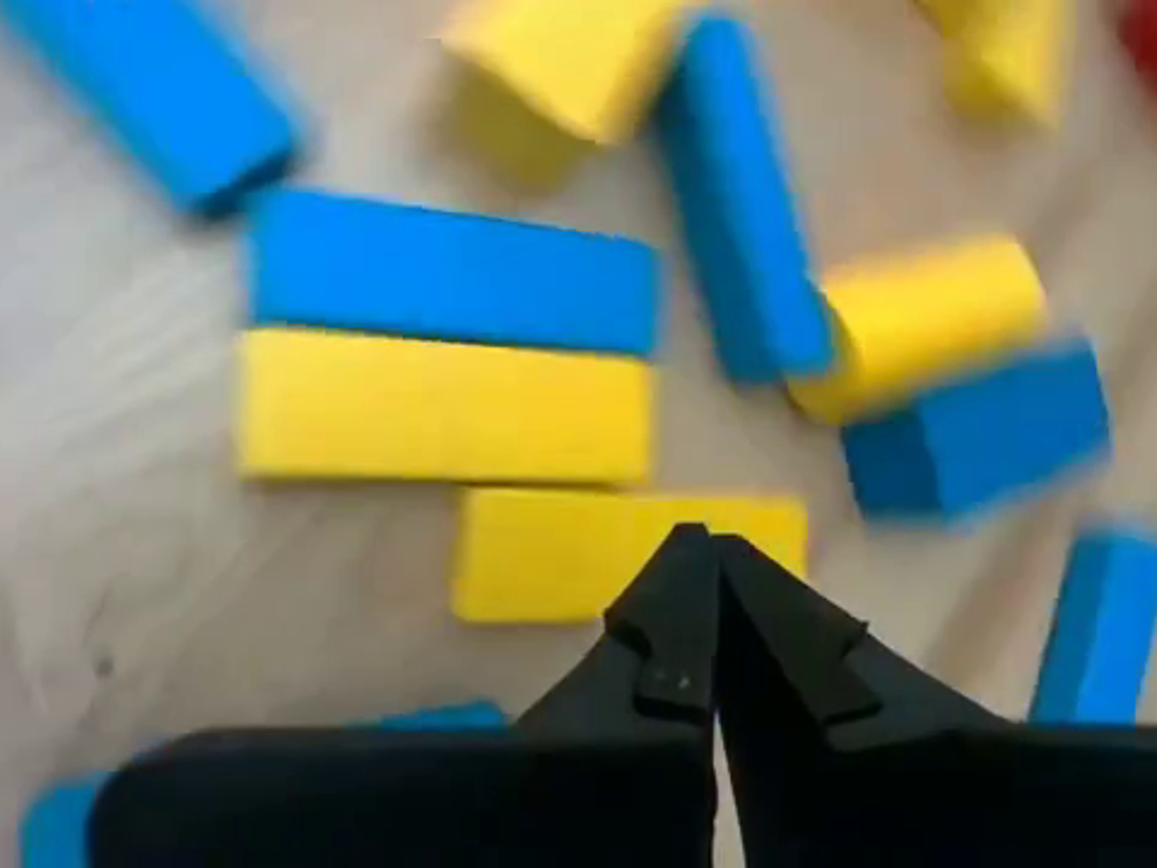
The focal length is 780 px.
If a bug swapped left and right in a detector, which object would it wrongly call the left one, the yellow block near (362, 406) or the blue rectangular block near (1112, 582)?
the blue rectangular block

If a background remover erased everything farther away than the nearer of the yellow block near (362, 406) and the blue rectangular block near (1112, 582), would the yellow block near (362, 406) be erased?
no

If a scanner read the photo column by column starting from the right, which would it reach first: the yellow block near (362, 406) or the blue rectangular block near (1112, 582)?
the blue rectangular block

Is it true that the blue rectangular block near (1112, 582) is closer to the camera than the yellow block near (362, 406)?
no

